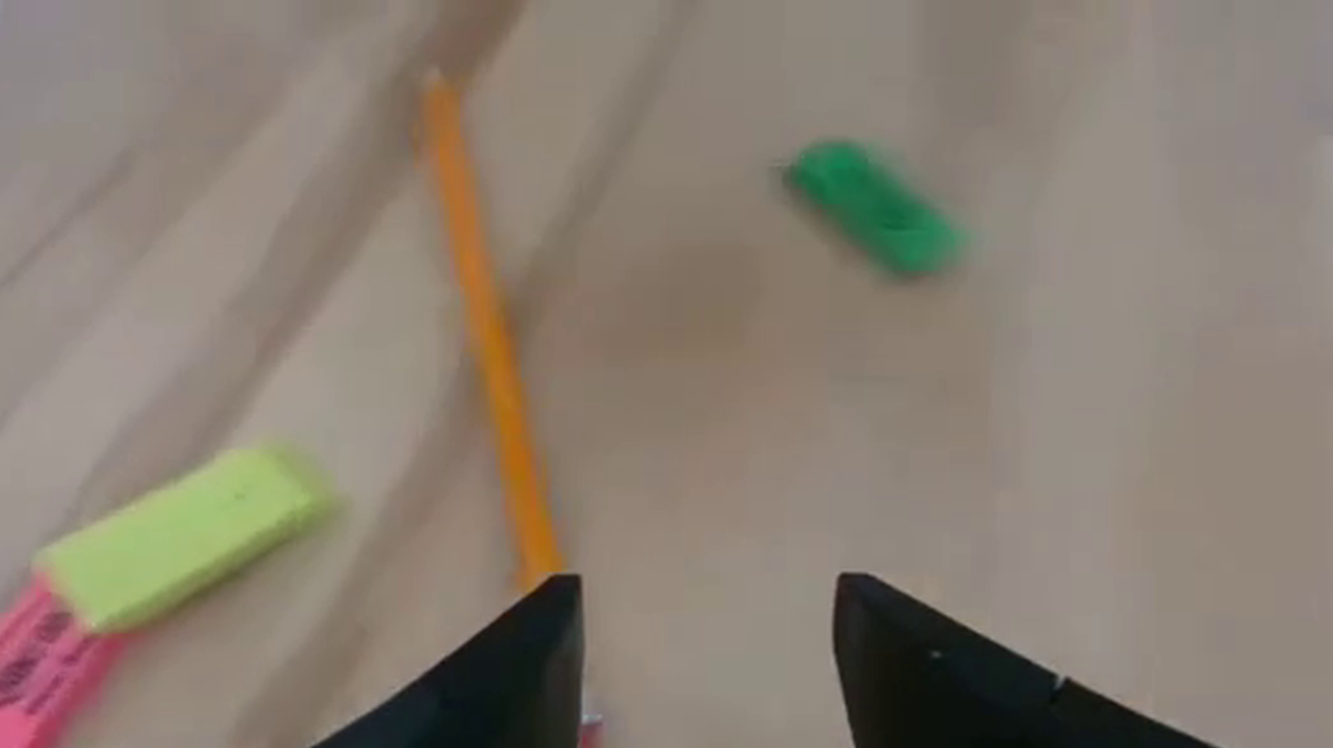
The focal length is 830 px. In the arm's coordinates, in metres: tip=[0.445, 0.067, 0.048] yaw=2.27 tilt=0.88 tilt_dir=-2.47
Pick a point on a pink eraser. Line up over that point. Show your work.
Pink eraser: pixel (14, 677)
Spot straight below the gripper: (675, 708)
Error right in the picture ≈ -0.123 m
Error up in the picture ≈ 0.003 m
Picture right, in the arm's axes = (cos(yaw), sin(yaw)) = (cos(2.27), sin(2.27)) = (-0.644, 0.765)
Picture up, in the arm's axes = (-sin(yaw), cos(yaw)) = (-0.765, -0.644)
Move = error right · picture right + error up · picture up = -0.123 · (-0.644, 0.765) + 0.003 · (-0.765, -0.644) = (0.077, -0.096) m
New position = tip + move = (0.445, 0.067) + (0.077, -0.096) = (0.522, -0.029) m
Length of the move = √(0.077² + (-0.096)²) = 0.123 m
Lined up before moving (within 0.02 m)? 0.123 ≥ 0.02, so no
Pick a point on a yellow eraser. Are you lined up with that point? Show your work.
Yellow eraser: pixel (190, 534)
Spot straight below the gripper: (675, 708)
Error right in the picture ≈ -0.093 m
Error up in the picture ≈ 0.029 m
Picture right, in the arm's axes = (cos(yaw), sin(yaw)) = (cos(2.27), sin(2.27)) = (-0.644, 0.765)
Picture up, in the arm's axes = (-sin(yaw), cos(yaw)) = (-0.765, -0.644)
Move = error right · picture right + error up · picture up = -0.093 · (-0.644, 0.765) + 0.029 · (-0.765, -0.644) = (0.038, -0.090) m
New position = tip + move = (0.445, 0.067) + (0.038, -0.090) = (0.483, -0.023) m
Length of the move = √(0.038² + (-0.090)²) = 0.098 m
Lined up (within 0.02 m)? 0.098 ≥ 0.02, so no
